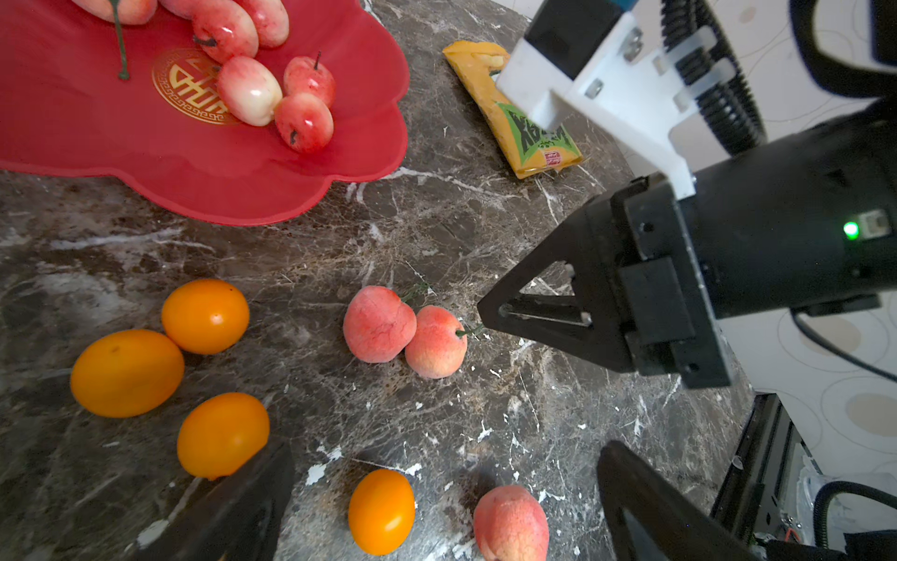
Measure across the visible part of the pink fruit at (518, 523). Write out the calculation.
Real span ≈ 4.2 cm
Opposite edges: (473, 523), (547, 523)
Apparent span = 547 − 473 = 74 px
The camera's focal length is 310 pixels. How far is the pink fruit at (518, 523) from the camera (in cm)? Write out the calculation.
Depth = focal length × real span ÷ apparent span = 310 × 4.2 ÷ 74 = 17.6 cm
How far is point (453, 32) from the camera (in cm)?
41.5
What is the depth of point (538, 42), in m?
0.122
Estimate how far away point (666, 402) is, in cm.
35.4
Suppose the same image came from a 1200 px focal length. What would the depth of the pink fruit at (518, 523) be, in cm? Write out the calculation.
Depth = focal length × real span ÷ apparent span = 1200 × 4.2 ÷ 74 = 68.1 cm
